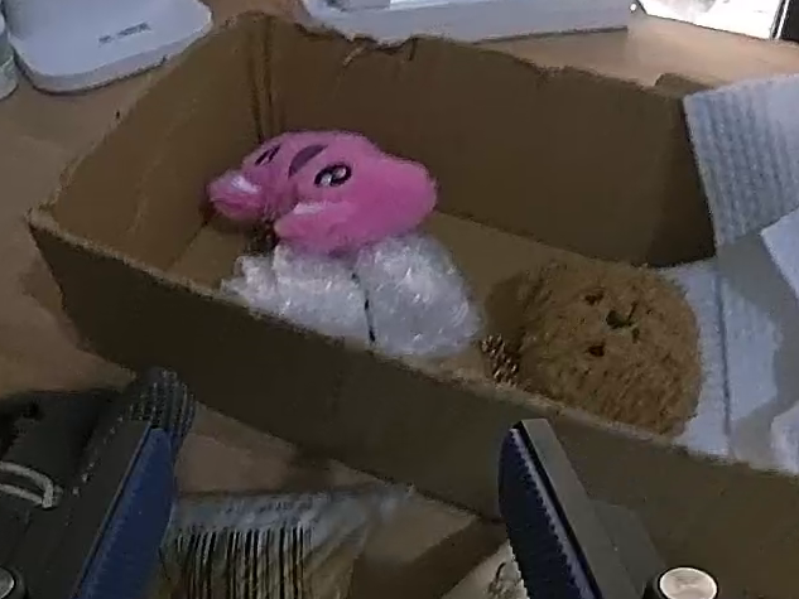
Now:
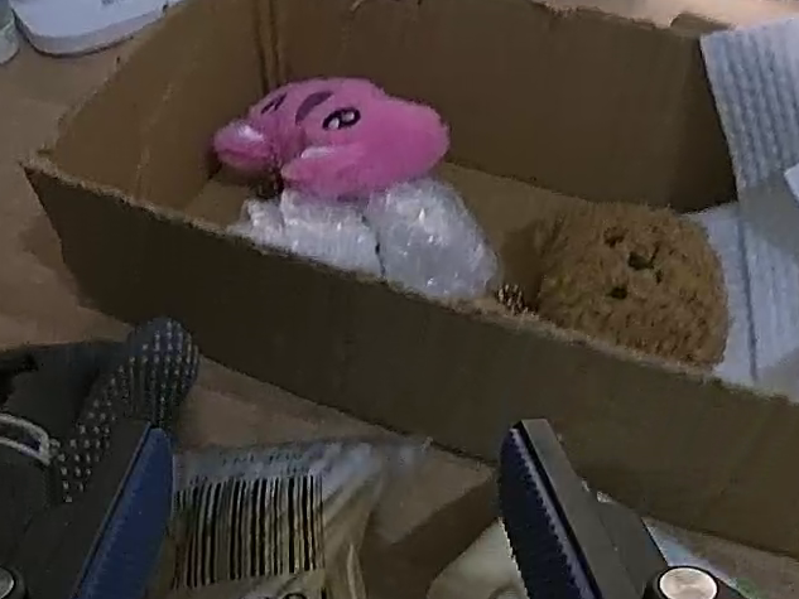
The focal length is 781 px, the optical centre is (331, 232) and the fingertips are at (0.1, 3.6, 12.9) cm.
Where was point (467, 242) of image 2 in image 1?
[452, 299]
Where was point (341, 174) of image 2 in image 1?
[332, 230]
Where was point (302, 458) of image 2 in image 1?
[292, 509]
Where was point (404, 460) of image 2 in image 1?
[388, 510]
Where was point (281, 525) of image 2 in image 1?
[272, 574]
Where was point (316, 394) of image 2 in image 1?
[305, 440]
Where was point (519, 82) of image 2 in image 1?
[506, 137]
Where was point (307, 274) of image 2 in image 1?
[297, 339]
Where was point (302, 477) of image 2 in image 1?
[291, 528]
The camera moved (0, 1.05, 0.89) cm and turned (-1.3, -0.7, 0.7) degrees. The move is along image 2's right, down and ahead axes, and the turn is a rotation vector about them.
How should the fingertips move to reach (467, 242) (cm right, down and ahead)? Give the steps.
In image 1: (452, 299)
Lens distortion: small
Corrected for the turn = (452, 299) rotated by (1.3, 0.7, -0.7) degrees = (462, 280)
Parallax in y = 280 − 242 = 38 px
Pixels from centre = 280 − 232 = 48 px
Depth = (focal length × move down − pixels from centre × move ahead) / parallax = (781 × 1.05 − 48 × 0.89) / 38 = (820.05 − 42.72) / 38 = 777.33 / 38 = 20.5 cm
Right of the camera = (x − centre x) × depth / focal length = (467 − 331) × 20.5 / 781 = 3.6 cm
Down from the camera = (y − centre y) × depth / focal length = (242 − 232) × 20.5 / 781 = 0.3 cm
From the fingertips = (right, down, depth) − fingertips = (3.6, 0.3, 20.5) − (0.1, 3.6, 12.9) = (3.5, -3.3, 7.6) cm
Would the fingertips close on that exact spot? no
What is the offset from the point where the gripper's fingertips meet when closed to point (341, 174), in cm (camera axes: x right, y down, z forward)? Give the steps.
In image 1: (332, 230)
Lens distortion: small
Corrected for the turn = (332, 230) rotated by (1.3, 0.7, -0.7) degrees = (341, 212)
Parallax in y = 212 − 174 = 38 px
Pixels from centre = 212 − 232 = -20 px
Depth = (focal length × move down − pixels from centre × move ahead) / parallax = (781 × 1.05 − (-20) × 0.89) / 38 = (820.05 − (-17.8)) / 38 = 837.85 / 38 = 22.0 cm
Right of the camera = (x − centre x) × depth / focal length = (341 − 331) × 22.0 / 781 = 0.3 cm
Down from the camera = (y − centre y) × depth / focal length = (174 − 232) × 22.0 / 781 = -1.6 cm
From the fingertips = (right, down, depth) − fingertips = (0.3, -1.6, 22.0) − (0.1, 3.6, 12.9) = (0.2, -5.2, 9.1) cm
Would the fingertips close on that exact spot? no
